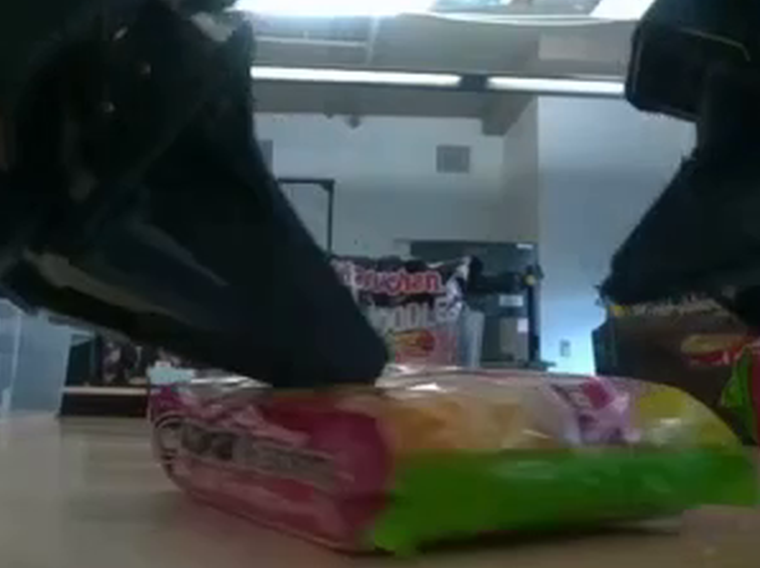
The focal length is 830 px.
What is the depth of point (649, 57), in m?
0.341
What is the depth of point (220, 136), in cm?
16.7
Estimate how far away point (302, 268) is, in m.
0.178
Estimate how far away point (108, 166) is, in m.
0.145
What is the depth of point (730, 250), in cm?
29.7
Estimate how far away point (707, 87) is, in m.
0.290
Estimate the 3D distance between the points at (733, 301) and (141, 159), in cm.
31.3
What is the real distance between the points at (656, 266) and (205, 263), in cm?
17.5
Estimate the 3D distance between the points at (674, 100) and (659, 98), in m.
0.006
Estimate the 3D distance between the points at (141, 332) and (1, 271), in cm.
5.6
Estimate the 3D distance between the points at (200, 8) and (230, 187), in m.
0.082
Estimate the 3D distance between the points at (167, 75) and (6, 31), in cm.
5.5
